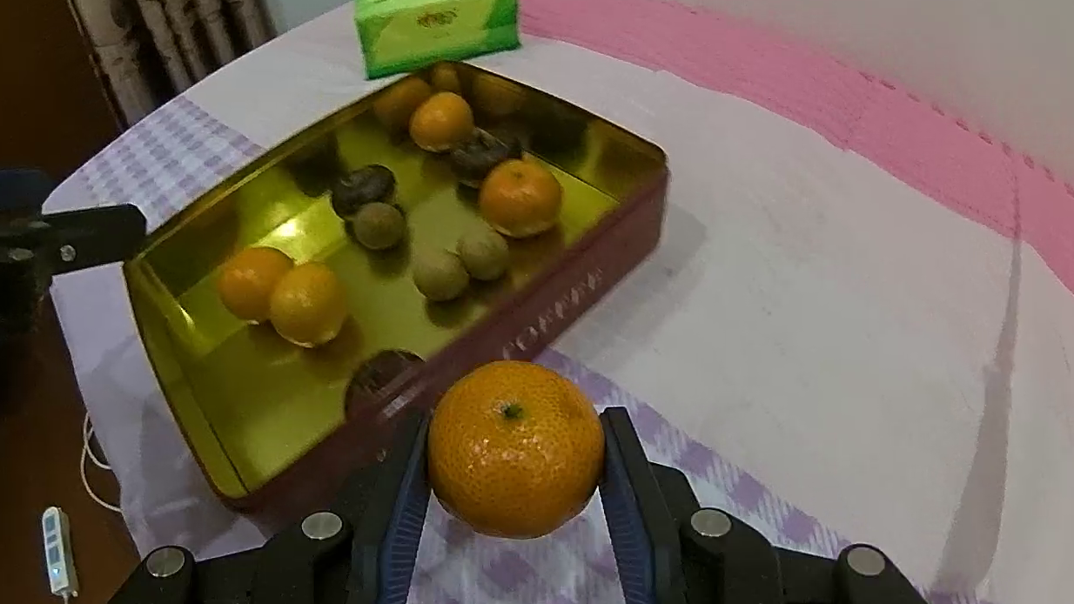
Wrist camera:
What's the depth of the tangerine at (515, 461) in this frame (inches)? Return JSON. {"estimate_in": 3.8}
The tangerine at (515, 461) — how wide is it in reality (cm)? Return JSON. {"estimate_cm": 3.6}
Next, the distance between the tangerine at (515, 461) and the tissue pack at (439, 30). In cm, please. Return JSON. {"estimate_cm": 38.9}
